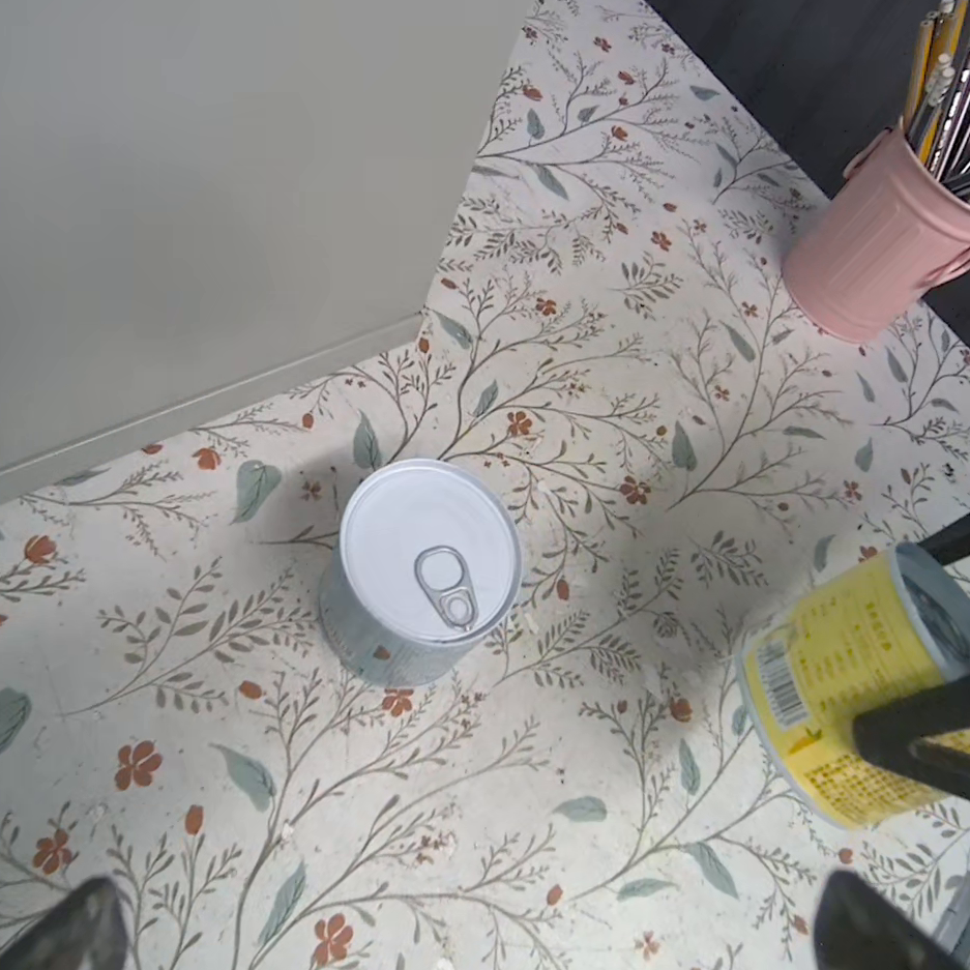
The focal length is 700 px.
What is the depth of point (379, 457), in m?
0.358
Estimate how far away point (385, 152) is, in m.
0.264
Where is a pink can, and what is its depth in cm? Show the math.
Pixel: (895, 236)
Edge pixels: (828, 206), (933, 286)
Size in pixels = √((933 - 828)² + (286 - 206)²) = 132 px
True size ≈ 8.7 cm
Depth = focal length × true size / size in pixels = 700 × 8.7 / 132 = 46.1 cm
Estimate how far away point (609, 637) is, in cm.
35.5
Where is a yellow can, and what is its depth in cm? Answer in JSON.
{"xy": [882, 633], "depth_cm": 21.5}
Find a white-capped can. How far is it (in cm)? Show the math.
Pixel: (419, 585)
Edge pixels: (335, 551), (514, 604)
Size in pixels = √((514 - 335)² + (604 - 551)²) = 187 px
True size ≈ 7.3 cm
Depth = focal length × true size / size in pixels = 700 × 7.3 / 187 = 27.3 cm
